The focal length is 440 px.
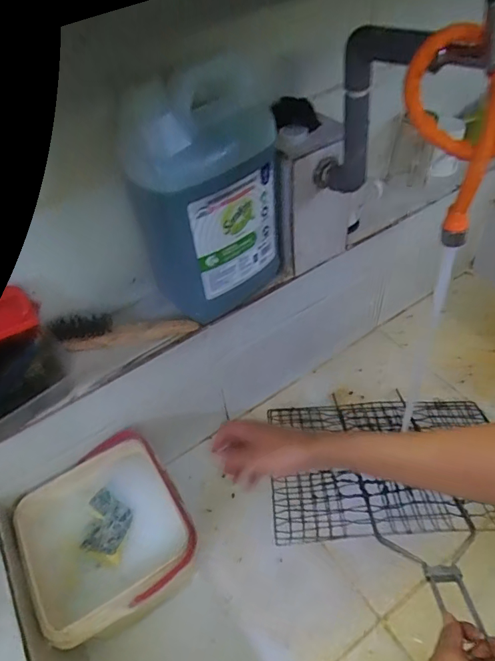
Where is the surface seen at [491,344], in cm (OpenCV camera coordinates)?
(50.3, 3.0, 91.1)

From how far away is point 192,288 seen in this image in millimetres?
587

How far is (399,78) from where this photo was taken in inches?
21.01

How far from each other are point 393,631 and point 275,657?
17.0 cm

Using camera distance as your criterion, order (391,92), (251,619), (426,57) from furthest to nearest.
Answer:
1. (251,619)
2. (391,92)
3. (426,57)

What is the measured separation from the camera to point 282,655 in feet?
2.052

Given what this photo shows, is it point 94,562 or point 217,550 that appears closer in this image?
point 94,562

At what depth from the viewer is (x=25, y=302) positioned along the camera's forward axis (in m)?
0.556

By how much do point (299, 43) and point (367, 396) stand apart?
61.4cm

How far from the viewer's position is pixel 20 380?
1.799ft

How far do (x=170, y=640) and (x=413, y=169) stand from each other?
0.860m

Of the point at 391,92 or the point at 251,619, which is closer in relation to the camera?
the point at 391,92

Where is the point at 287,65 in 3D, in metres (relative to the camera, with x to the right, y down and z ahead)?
(0.048, -0.323, 0.540)

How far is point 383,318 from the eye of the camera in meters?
0.972

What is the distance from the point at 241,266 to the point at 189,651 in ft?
1.793

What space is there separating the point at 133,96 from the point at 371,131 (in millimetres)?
426

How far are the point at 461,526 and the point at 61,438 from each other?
55.4cm

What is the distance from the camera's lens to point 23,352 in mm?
550

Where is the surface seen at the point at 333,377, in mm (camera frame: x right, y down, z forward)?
(173, 95, 889)

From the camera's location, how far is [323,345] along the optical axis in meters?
0.933

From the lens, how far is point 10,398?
539 mm

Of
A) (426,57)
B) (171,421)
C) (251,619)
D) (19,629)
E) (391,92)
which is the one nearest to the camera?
(426,57)

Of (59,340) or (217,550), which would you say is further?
(217,550)
